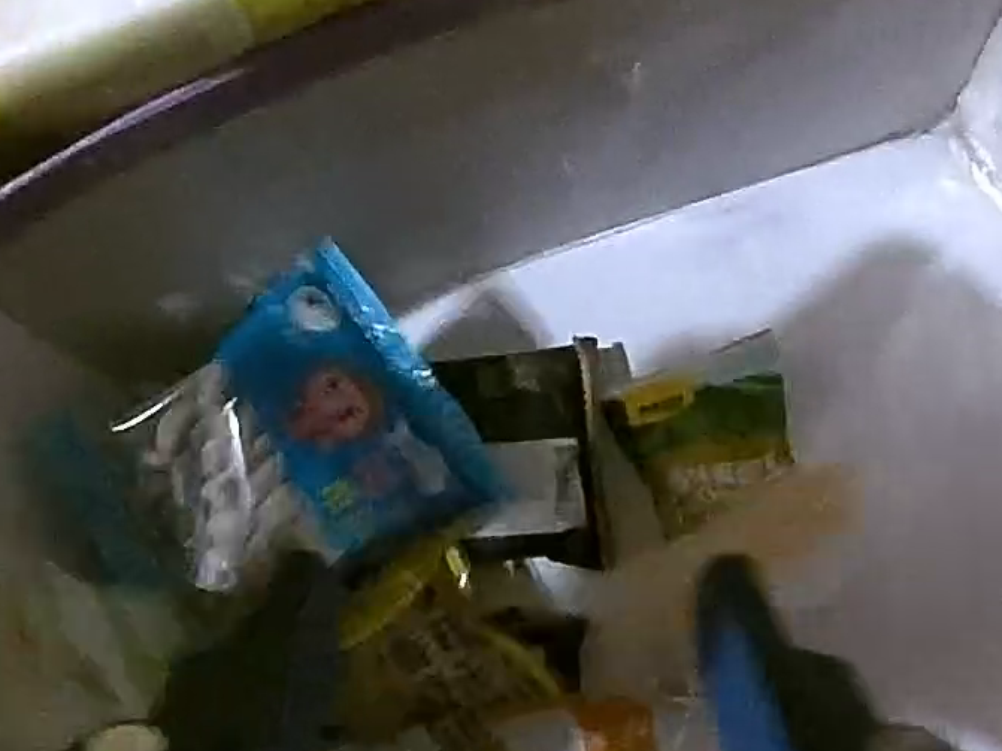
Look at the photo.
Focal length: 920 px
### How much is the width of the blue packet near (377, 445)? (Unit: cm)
~4.2 centimeters

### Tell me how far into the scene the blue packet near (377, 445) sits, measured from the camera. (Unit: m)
~0.222 meters

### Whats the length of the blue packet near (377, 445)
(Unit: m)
~0.074 meters

